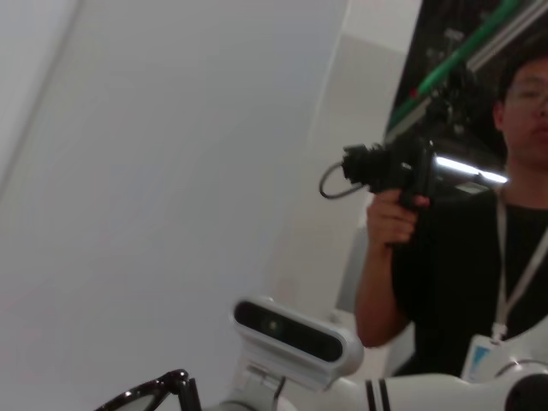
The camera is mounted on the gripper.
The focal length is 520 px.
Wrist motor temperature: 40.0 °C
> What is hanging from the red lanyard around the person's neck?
The lanyard is white rather than red, and a badge hangs from it.
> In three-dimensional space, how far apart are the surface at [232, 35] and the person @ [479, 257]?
about 20.2 inches
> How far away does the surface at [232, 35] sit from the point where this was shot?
about 28.5 inches
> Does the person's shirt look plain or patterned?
Plain
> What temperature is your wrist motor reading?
My wrist motor is reading 40.0 °C.
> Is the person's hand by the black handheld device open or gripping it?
Gripping it
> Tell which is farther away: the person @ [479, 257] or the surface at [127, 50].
the person @ [479, 257]
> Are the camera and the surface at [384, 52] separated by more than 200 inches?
nope
